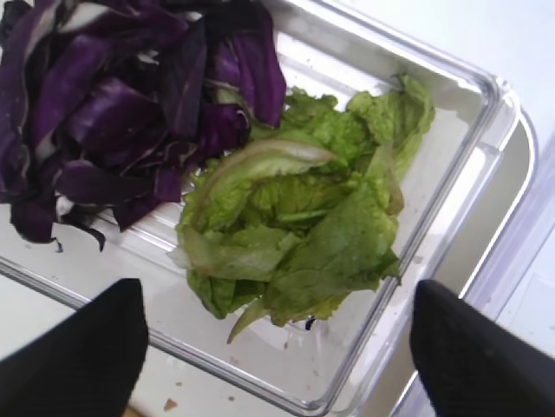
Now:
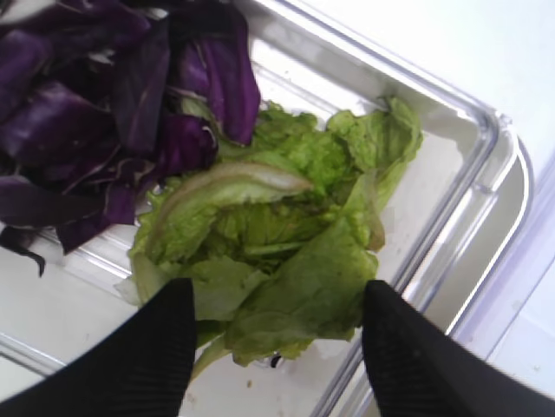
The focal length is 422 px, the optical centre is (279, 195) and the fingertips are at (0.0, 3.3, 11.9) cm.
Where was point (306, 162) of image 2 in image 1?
[329, 138]
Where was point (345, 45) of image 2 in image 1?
[361, 30]
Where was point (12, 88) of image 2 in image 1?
[79, 83]
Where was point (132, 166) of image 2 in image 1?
[177, 149]
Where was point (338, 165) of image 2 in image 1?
[359, 141]
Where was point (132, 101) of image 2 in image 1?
[176, 91]
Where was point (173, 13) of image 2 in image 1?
[207, 14]
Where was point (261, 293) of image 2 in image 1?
[294, 255]
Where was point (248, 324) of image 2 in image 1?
[284, 283]
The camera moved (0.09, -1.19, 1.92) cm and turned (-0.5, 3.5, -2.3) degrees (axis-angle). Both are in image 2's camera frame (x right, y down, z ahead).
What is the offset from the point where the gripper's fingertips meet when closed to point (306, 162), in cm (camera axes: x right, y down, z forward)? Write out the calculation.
In image 1: (329, 138)
Lens distortion: small
Without the rotation = (329, 138) rotated by (0.5, -3.5, 2.3) degrees = (305, 136)
Shift in y = 136 − 162 = -26 px
Pixels from centre = 136 − 195 = -59 px
Depth = (focal length × move down − pixels from centre × move ahead) ÷ shift = (422 × (-1.19) − (-59) × 1.92) ÷ (-26) = (-502.18 − (-113.28)) ÷ (-26) = -388.9 ÷ (-26) = 15.0 cm
Right of the camera = (x − centre x) × depth ÷ focal length = (306 − 279) × 15.0 ÷ 422 = 1.0 cm
Down from the camera = (y − centre y) × depth ÷ focal length = (162 − 195) × 15.0 ÷ 422 = -1.2 cm
Offset = (right, down, depth) − fingertips = (1.0, -1.2, 15.0) − (0.0, 3.3, 11.9) = (1.0, -4.5, 3.1) cm
If I closed now, would that point be between the fingertips? no
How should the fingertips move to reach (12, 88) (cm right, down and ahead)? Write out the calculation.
In image 1: (79, 83)
Lens distortion: small
Without the rotation = (79, 83) rotated by (0.5, -3.5, 2.3) degrees = (51, 67)
Shift in x = 51 − 12 = 39 px
Pixels from centre = 51 − 279 = -228 px
Depth = (focal length × move right − pixels from centre × move ahead) ÷ shift = (422 × 0.09 − (-228) × 1.92) ÷ 39 = (37.98 − (-437.76)) ÷ 39 = 475.74 ÷ 39 = 12.2 cm
Right of the camera = (x − centre x) × depth ÷ focal length = (12 − 279) × 12.2 ÷ 422 = -7.7 cm
Down from the camera = (y − centre y) × depth ÷ focal length = (88 − 195) × 12.2 ÷ 422 = -3.1 cm
Offset = (right, down, depth) − fingertips = (-7.7, -3.1, 12.2) − (0.0, 3.3, 11.9) = (-7.7, -6.4, 0.3) cm
If I closed now, would that point be between the fingertips? no
